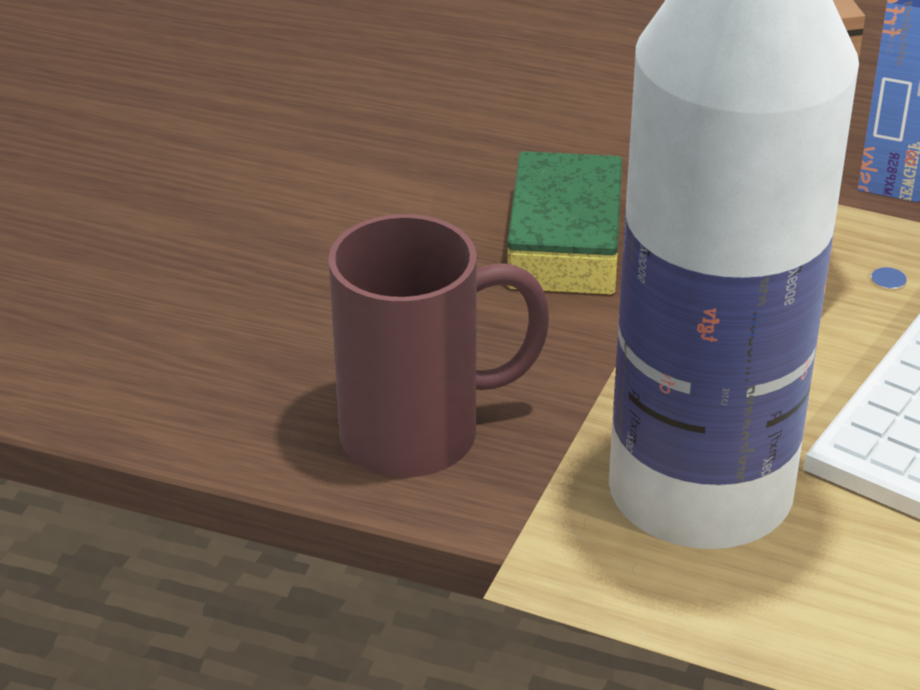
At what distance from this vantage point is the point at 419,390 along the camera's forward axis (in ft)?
2.782

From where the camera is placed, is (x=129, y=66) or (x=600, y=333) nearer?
(x=600, y=333)

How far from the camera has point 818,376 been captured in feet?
3.078

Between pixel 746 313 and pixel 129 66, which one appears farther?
pixel 129 66

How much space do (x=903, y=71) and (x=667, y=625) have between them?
0.377 m

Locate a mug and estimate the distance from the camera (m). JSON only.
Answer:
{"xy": [415, 341], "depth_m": 0.830}

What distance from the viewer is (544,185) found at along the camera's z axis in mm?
1017

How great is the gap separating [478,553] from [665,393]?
119 mm

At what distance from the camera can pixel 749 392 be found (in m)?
0.784

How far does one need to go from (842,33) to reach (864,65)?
0.484m

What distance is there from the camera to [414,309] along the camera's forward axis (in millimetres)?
818

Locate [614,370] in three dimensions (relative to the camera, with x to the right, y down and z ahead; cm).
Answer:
(7.9, 1.3, 94.2)

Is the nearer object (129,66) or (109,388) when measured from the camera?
(109,388)

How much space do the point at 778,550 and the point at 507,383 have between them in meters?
0.154

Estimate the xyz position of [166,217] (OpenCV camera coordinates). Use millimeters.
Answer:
(-168, -73, 1052)

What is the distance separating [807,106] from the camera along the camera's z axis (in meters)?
0.699

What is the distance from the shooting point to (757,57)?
69.2 centimetres

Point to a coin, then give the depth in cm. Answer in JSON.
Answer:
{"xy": [888, 278], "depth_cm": 99.9}

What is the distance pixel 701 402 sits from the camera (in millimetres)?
788
